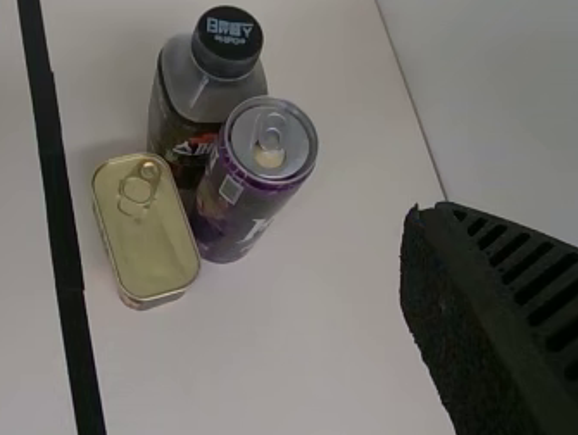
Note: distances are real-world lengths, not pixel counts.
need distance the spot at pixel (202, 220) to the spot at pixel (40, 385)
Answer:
15 centimeters
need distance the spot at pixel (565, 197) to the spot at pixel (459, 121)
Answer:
12 centimeters
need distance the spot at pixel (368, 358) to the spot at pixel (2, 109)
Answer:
33 centimeters
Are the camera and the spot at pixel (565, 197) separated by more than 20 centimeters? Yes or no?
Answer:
Yes
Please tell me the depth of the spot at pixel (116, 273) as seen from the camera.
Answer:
44 centimeters
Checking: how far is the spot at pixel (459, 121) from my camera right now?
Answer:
55 centimeters
